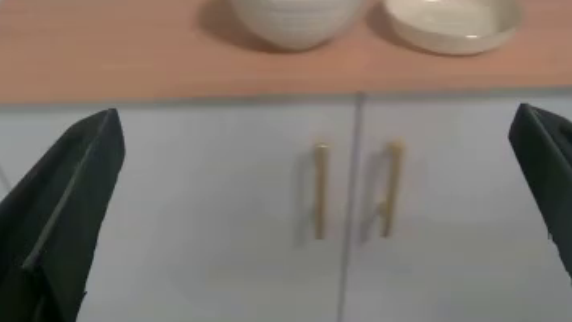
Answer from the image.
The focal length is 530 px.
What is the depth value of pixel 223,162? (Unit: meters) 0.576 meters
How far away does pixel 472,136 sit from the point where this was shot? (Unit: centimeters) 55.9 centimeters
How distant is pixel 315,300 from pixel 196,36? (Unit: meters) 0.413 meters
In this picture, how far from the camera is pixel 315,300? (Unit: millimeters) 762 millimeters
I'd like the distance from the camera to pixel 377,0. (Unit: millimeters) 630 millimeters
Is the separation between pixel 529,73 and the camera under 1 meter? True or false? True
